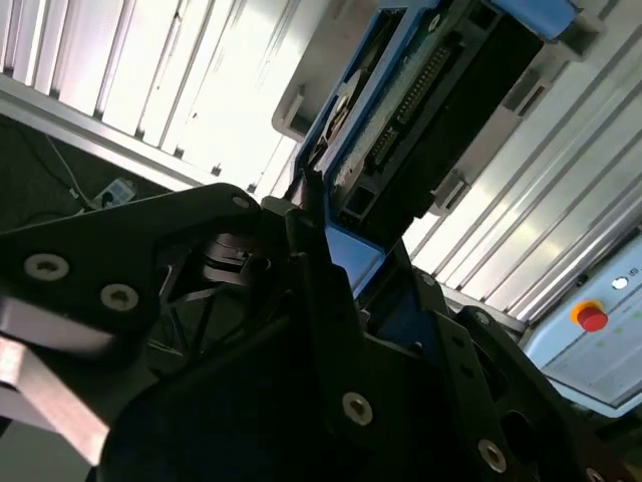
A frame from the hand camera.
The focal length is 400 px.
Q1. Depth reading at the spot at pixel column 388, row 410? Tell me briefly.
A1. About 6.7cm from the camera.

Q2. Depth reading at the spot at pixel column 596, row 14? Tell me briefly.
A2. About 34.3cm from the camera.

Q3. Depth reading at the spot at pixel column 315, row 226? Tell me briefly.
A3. About 11.4cm from the camera.

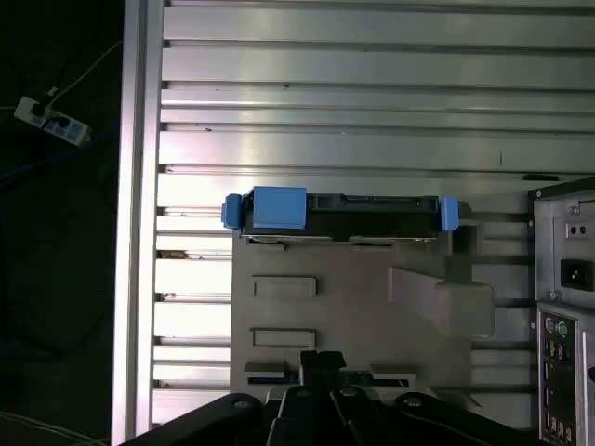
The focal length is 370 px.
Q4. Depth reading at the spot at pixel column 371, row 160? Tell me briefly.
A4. About 34.6cm from the camera.

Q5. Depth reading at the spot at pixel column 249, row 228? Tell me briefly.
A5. About 18.7cm from the camera.

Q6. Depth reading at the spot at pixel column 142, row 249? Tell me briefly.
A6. About 34.2cm from the camera.

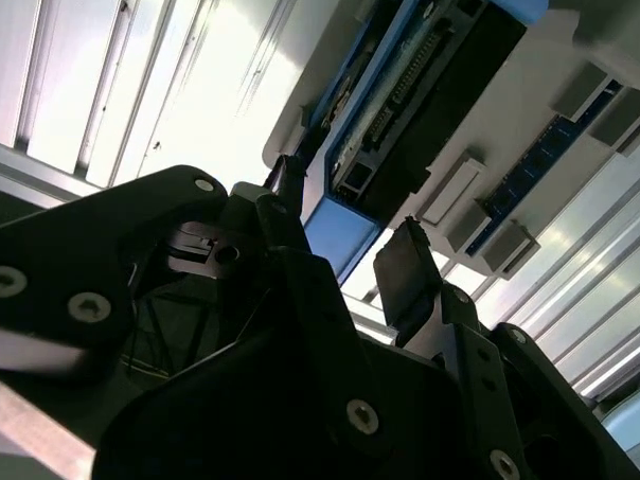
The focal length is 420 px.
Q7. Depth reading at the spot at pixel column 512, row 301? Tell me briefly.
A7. About 36.3cm from the camera.

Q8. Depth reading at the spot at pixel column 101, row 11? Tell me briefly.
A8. About 24.1cm from the camera.

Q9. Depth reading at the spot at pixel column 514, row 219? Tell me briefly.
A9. About 31.1cm from the camera.

